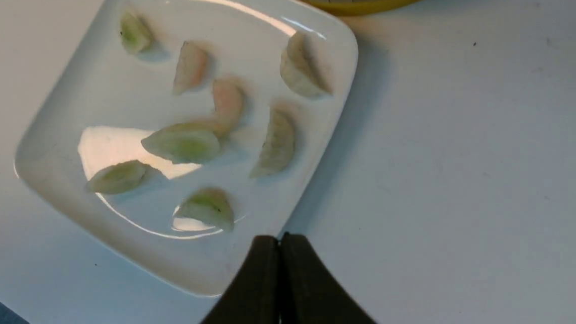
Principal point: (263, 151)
**Where in 3D space is the pale green dumpling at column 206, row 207, relative to the camera? Use the camera axes x right, y down, z forward and give the answer in millimeters.**
(-43, 42, 342)

